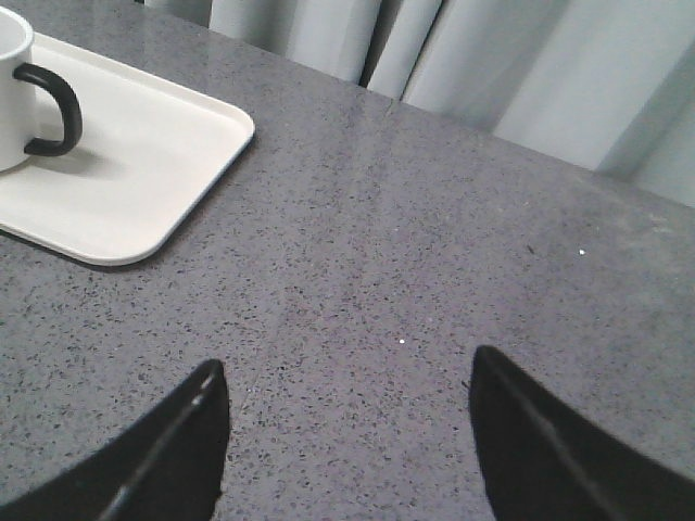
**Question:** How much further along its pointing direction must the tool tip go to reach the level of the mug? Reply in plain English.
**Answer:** About 0.245 meters.

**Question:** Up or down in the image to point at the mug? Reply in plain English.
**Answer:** Up, in its own frame.

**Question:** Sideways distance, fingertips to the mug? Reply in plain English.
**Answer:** My estimate is 0.202 meters left.

